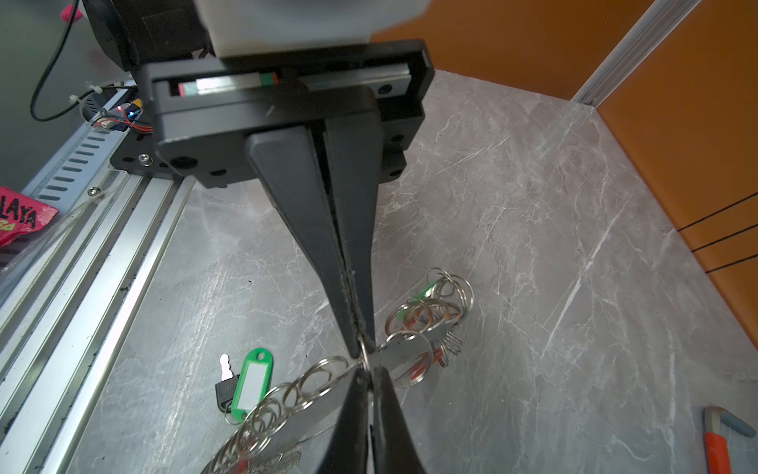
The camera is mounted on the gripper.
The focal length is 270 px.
The gripper lines up with the green tag located at (x=259, y=361) by moving to the left.
Horizontal direction the silver key located at (x=227, y=374) must be moved in the image to align with the gripper: right.
